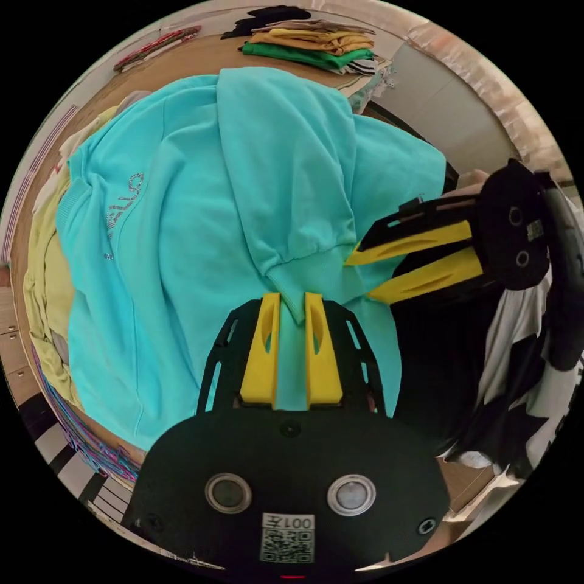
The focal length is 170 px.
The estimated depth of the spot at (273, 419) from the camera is 4.8 cm.
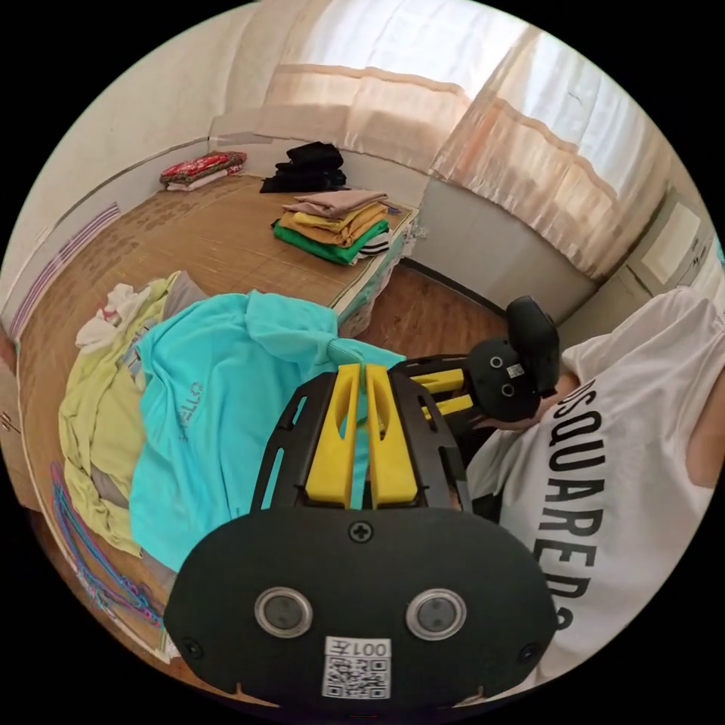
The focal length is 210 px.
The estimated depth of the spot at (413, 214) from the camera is 107.9 cm.
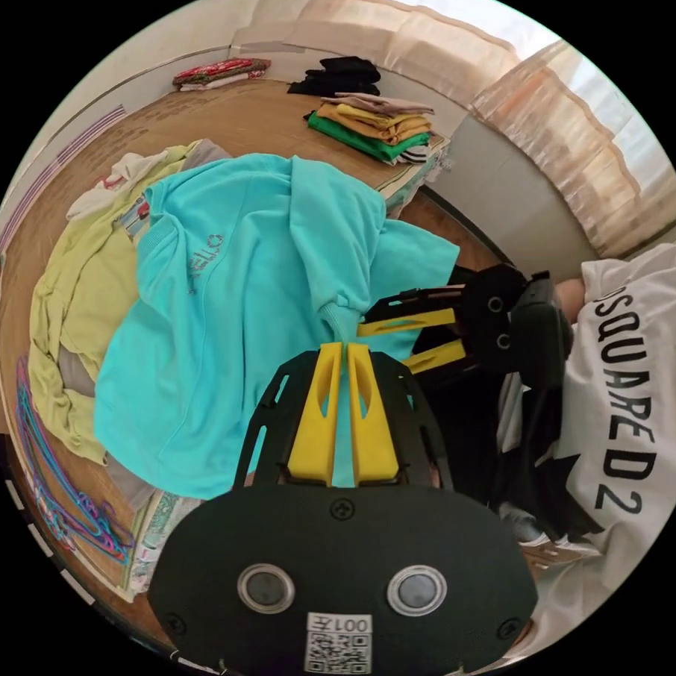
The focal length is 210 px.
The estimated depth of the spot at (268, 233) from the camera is 28.3 cm.
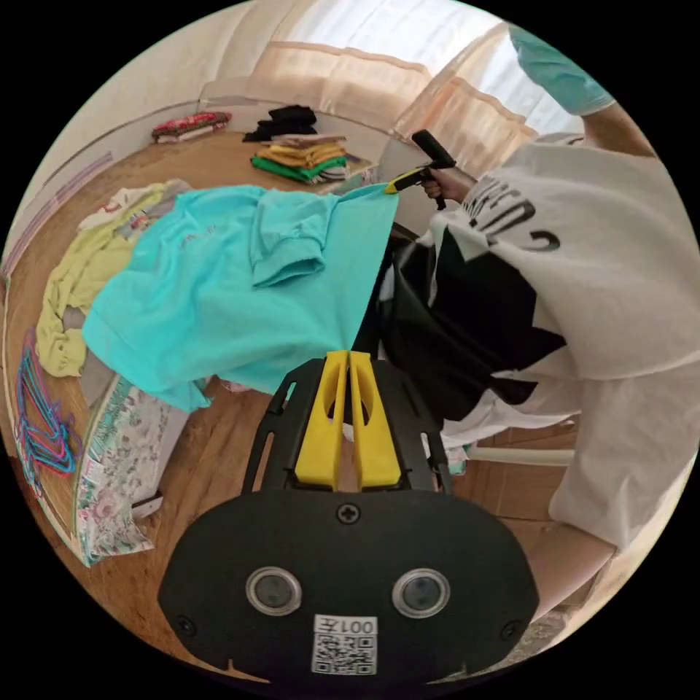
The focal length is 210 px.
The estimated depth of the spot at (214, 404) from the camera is 77.2 cm.
